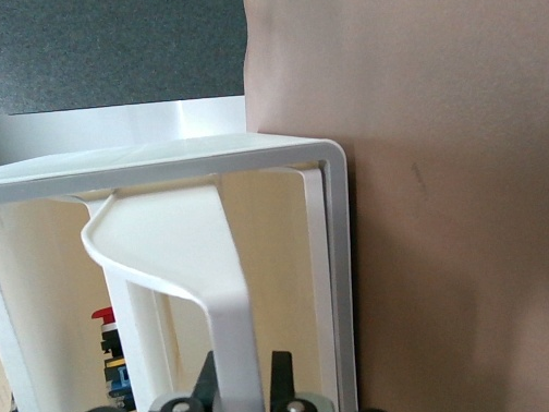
Range to pixel column 375, row 279? Report lengths in inches.
Answer: 10.2 inches
Measure how far pixel column 375, row 279 and pixel column 435, row 148 are from each other. Report lengths in inches.
Answer: 4.2 inches
depth from camera for pixel column 435, row 148
Report lengths in inches.
Answer: 7.1 inches
What's the range from the camera to pixel column 249, row 371? Report lengths in inches.
Answer: 5.0 inches
Is pixel column 398, row 40 further away from the camera than pixel column 36, row 304?
Answer: No
How far apart are pixel column 248, row 334 and pixel column 398, row 40 in real space, point to point? Report lengths in inches.
Answer: 6.1 inches
What is the depth value of pixel column 155, row 376? Report lengths in inches.
Answer: 10.7 inches
